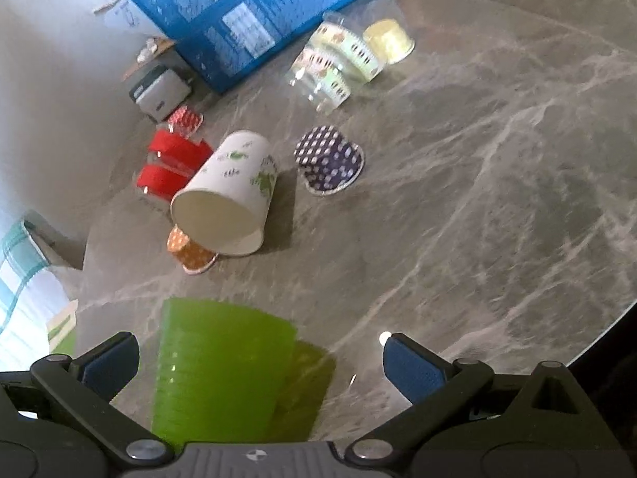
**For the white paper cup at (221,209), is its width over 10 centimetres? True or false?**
False.

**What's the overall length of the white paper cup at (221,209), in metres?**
Estimated 0.088 metres.

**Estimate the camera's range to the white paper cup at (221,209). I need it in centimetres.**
Roughly 25.9 centimetres.

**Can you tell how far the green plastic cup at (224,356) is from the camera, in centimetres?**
That's 15.5 centimetres.

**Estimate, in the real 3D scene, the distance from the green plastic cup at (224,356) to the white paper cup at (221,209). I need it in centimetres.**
Approximately 12.6 centimetres.

